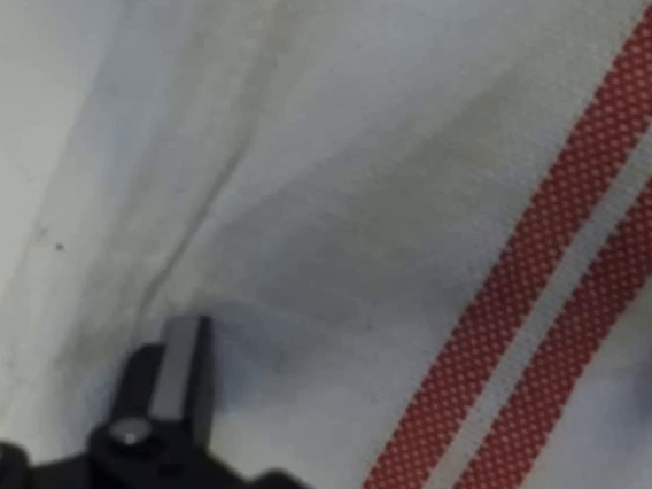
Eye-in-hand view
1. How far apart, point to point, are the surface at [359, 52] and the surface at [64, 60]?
2 inches
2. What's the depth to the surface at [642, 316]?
6 inches
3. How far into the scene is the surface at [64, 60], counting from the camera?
6 inches
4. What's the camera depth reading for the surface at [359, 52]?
6 inches
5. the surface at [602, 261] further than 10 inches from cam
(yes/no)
no
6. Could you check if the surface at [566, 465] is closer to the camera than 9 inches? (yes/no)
yes
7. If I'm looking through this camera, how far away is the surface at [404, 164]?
6 inches
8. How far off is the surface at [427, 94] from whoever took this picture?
6 inches
